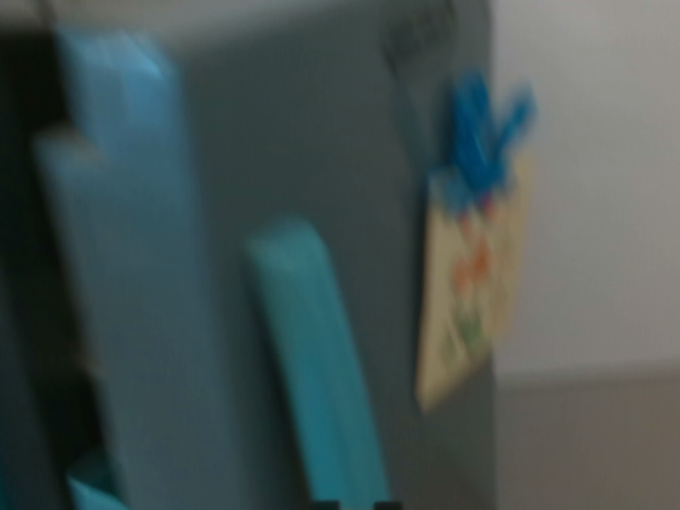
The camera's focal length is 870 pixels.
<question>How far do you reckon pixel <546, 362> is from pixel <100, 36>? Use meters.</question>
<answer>Roughly 0.392 m in a straight line.</answer>
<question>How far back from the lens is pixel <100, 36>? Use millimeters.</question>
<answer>The depth is 177 mm.</answer>
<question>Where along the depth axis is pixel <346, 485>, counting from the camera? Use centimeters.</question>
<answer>Pixel <346, 485> sits about 22.2 cm away.</answer>
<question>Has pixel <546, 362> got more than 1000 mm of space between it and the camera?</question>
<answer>no</answer>
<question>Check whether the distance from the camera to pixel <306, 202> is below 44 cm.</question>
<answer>yes</answer>
